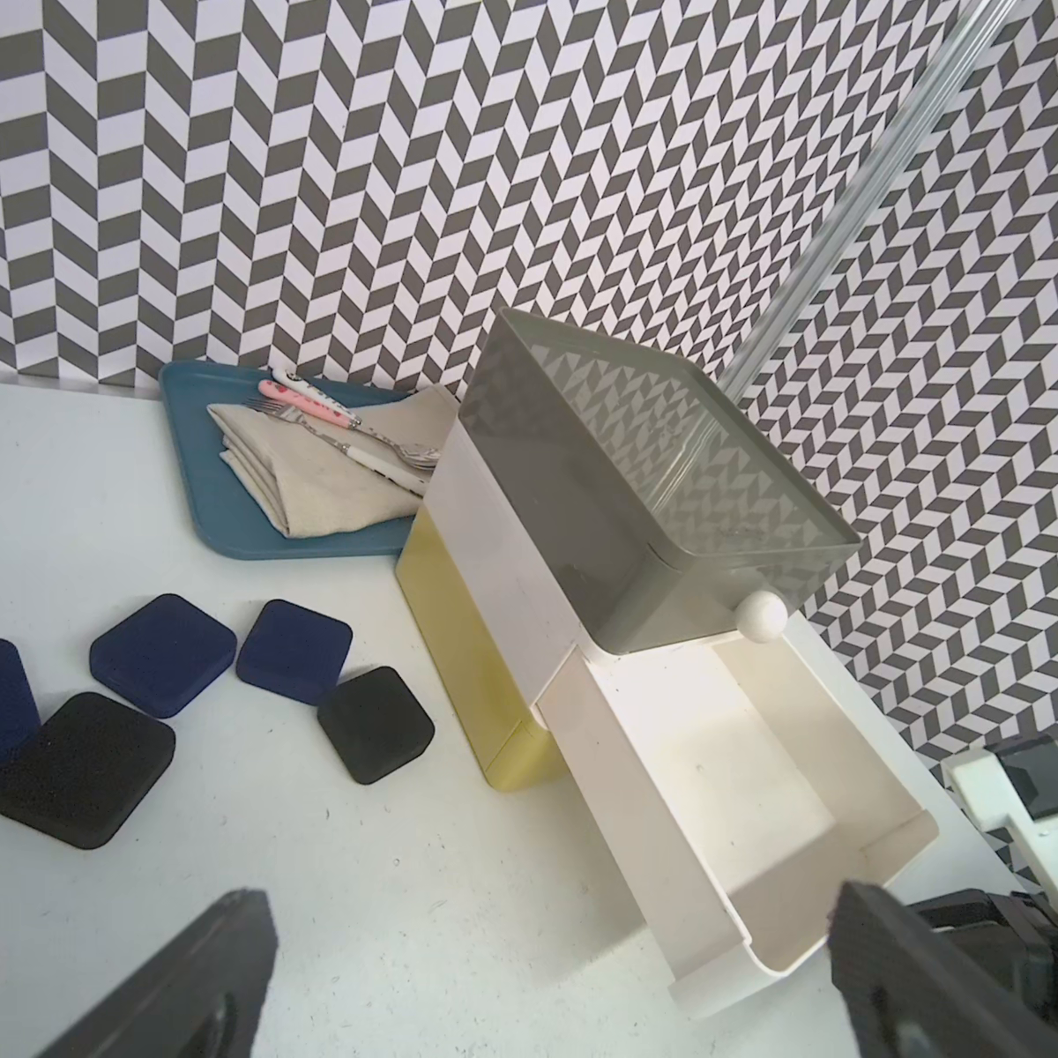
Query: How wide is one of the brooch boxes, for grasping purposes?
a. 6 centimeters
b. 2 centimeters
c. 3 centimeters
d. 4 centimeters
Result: a
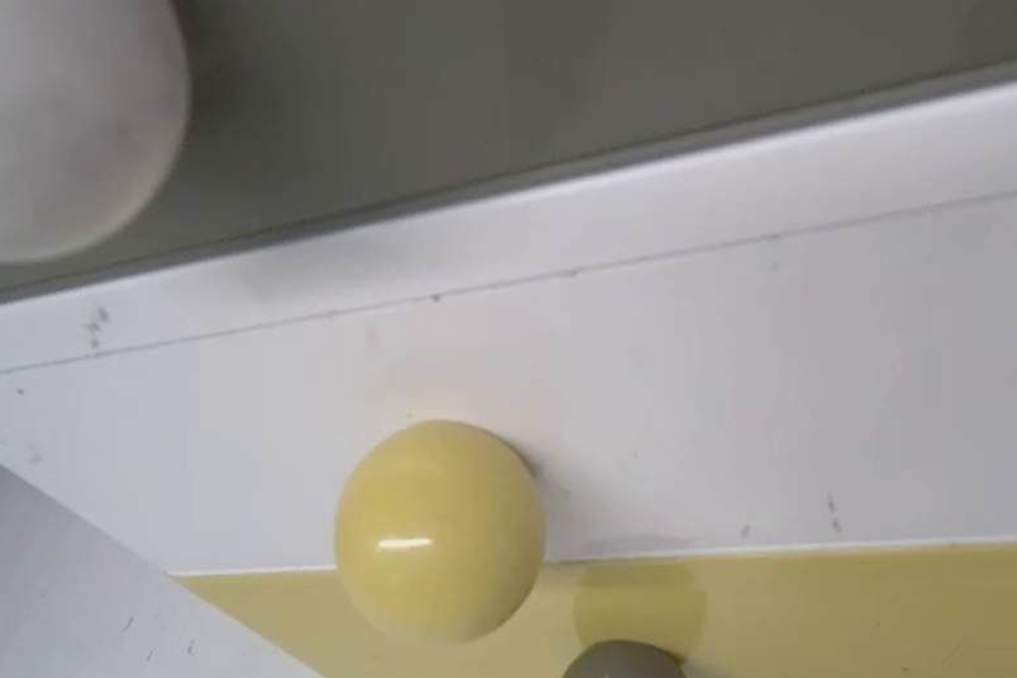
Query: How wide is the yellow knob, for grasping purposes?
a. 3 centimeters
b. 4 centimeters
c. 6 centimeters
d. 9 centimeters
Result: a
